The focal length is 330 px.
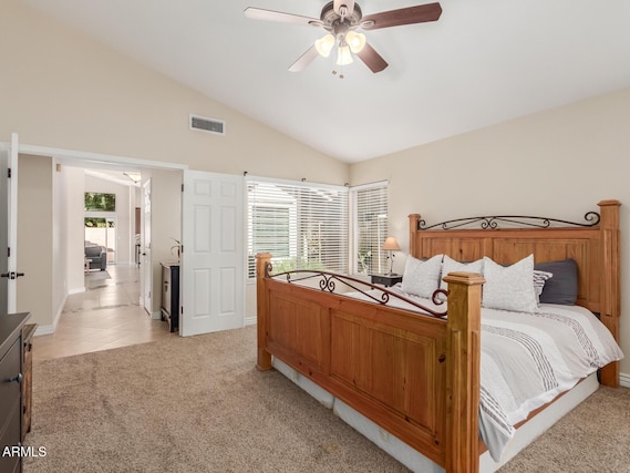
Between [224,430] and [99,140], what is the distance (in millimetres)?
3437

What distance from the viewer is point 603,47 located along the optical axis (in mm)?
2436

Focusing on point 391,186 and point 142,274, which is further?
point 142,274

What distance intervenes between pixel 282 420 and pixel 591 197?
3.29 meters

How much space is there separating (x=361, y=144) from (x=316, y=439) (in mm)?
3941

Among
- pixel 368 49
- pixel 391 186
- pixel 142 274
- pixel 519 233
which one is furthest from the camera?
pixel 142 274

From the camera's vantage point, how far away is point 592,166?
2.98 m

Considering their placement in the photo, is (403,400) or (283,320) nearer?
(403,400)

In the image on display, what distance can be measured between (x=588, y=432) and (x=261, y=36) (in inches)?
160

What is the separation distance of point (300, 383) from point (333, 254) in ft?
10.4

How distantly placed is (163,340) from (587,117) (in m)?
5.14

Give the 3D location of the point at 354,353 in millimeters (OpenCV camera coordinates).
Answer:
(264, 770, 2174)

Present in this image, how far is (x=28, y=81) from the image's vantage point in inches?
138

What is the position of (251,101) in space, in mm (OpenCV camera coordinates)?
(-832, -1792, 4422)

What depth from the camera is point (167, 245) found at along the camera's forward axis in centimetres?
545

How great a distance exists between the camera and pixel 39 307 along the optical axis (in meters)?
4.45

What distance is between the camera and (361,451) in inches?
78.4

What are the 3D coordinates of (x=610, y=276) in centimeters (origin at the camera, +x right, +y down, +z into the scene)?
(253, 34, 278)

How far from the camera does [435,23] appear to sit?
8.35 ft

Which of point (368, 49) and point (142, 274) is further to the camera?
point (142, 274)

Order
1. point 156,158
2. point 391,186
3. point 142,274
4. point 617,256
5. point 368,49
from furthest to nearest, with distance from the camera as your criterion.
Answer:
point 142,274 > point 391,186 > point 156,158 > point 617,256 > point 368,49

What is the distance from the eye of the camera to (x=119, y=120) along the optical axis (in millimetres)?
3969

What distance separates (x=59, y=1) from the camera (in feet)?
11.0
